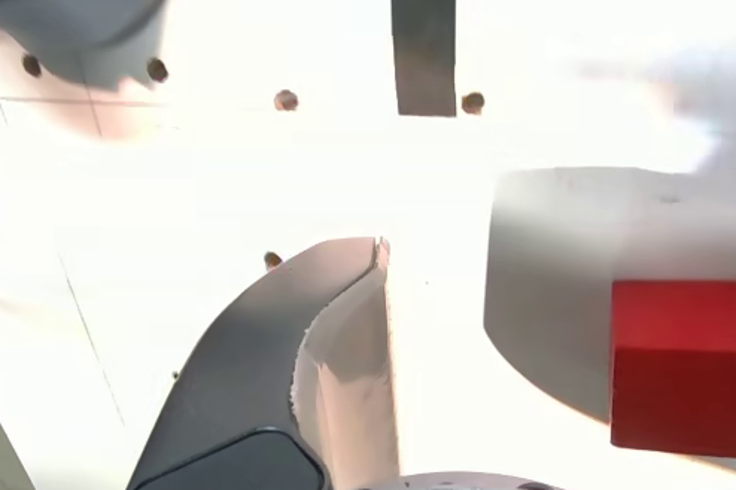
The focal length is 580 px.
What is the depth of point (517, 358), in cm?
22.8
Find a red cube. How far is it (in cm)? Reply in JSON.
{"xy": [689, 367], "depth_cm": 16.4}
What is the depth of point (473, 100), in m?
0.182
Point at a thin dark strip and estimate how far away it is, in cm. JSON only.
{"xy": [422, 29], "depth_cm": 17.5}
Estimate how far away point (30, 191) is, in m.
0.262
